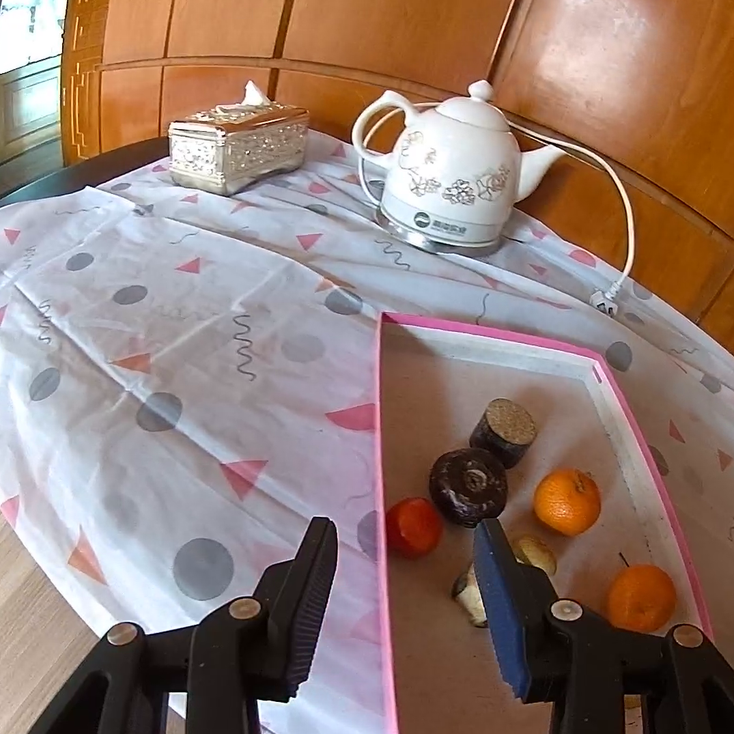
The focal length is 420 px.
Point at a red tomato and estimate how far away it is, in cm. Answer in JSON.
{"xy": [415, 526], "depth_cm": 18.5}
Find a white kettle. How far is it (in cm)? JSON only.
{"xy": [457, 166], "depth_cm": 35.6}
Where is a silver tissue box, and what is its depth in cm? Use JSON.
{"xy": [226, 147], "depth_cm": 38.0}
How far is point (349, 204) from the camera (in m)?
0.46
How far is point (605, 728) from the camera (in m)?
0.04
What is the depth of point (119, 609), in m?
0.16
